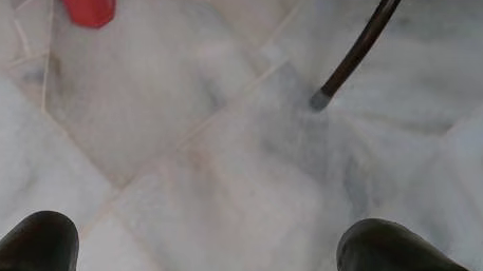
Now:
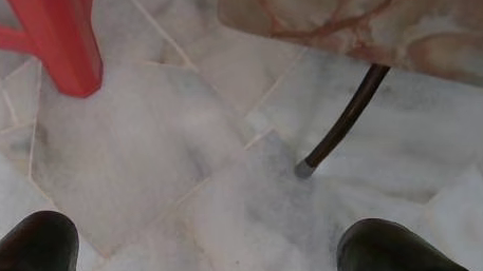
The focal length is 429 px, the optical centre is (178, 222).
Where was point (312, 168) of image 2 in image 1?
[327, 98]
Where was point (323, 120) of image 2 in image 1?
[339, 52]
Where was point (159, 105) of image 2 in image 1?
[172, 36]
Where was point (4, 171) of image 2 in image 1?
[17, 101]
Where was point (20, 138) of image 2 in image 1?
[33, 69]
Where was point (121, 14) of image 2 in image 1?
out of view
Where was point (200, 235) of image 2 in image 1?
[215, 166]
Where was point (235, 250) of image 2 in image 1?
[250, 181]
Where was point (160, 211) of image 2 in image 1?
[174, 142]
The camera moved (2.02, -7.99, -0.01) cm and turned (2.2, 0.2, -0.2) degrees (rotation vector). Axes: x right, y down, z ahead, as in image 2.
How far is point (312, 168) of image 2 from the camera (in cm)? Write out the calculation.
Same point in image 1: (327, 98)
Lens distortion: small
With the camera's turn undone = (327, 98) rotated by (-2.2, -0.2, 0.2) degrees = (324, 116)
Disparity in y = 116 - 168 = -52 px
Pixels from centre = 116 - 222 = -106 px
Depth = (focal length · move down - pixels from centre · move ahead) / disparity = (429 · (-7.99) - (-106) · (-0.01)) / (-52) = (-3427.71 - 1.06) / (-52) = -3428.77 / (-52) = 65.9 cm
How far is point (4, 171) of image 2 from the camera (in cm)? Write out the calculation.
Same point in image 1: (17, 101)
Lens distortion: small
With the camera's turn undone = (17, 101) rotated by (-2.2, -0.2, 0.2) degrees = (17, 118)
Disparity in y = 118 - 171 = -53 px
Pixels from centre = 118 - 222 = -104 px
Depth = (focal length · move down - pixels from centre · move ahead) / disparity = (429 · (-7.99) - (-104) · (-0.01)) / (-53) = (-3427.71 - 1.04) / (-53) = -3428.75 / (-53) = 64.7 cm
